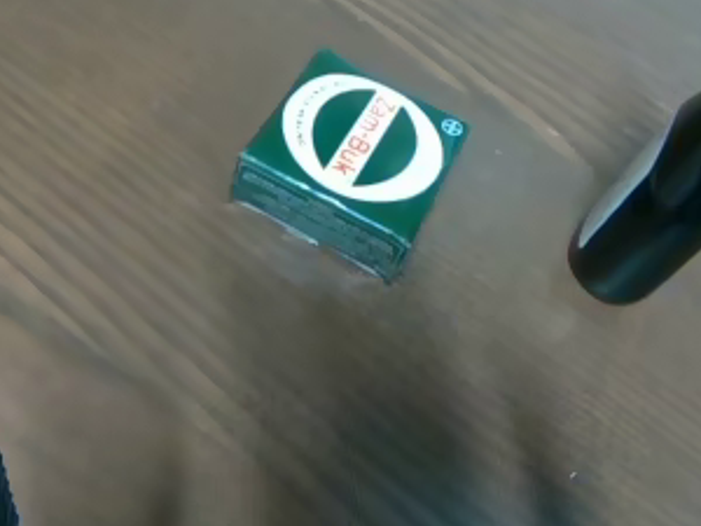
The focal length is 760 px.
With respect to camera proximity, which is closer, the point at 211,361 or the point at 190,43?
the point at 211,361

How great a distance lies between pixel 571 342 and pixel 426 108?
0.317ft

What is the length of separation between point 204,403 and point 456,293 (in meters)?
0.10

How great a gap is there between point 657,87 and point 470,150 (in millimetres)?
122

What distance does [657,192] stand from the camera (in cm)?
24.2

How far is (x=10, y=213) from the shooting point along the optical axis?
0.23 m

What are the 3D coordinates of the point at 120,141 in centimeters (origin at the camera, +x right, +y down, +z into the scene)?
(-8.0, -4.2, 26.1)

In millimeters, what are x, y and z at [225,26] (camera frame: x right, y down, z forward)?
(-51, -97, 305)

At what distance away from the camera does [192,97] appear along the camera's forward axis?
0.919ft

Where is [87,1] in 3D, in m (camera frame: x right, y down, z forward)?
(-0.104, -0.104, 0.293)

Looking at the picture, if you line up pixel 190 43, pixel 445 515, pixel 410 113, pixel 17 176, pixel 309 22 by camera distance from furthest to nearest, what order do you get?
pixel 309 22
pixel 190 43
pixel 410 113
pixel 17 176
pixel 445 515

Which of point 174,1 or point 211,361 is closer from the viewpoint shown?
point 211,361

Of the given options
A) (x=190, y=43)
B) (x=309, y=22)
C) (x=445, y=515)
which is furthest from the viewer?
(x=309, y=22)

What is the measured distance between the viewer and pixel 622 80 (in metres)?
0.35

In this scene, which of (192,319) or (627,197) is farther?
(627,197)

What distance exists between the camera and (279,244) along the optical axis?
255mm

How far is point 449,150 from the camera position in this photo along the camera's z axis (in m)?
0.26

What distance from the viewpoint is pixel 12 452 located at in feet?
0.65

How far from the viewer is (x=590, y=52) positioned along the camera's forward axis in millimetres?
362

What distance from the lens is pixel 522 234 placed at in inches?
11.24

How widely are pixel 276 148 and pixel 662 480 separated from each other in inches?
6.38

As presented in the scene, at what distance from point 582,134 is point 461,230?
88 mm

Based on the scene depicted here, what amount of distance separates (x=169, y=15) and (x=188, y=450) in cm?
17.7
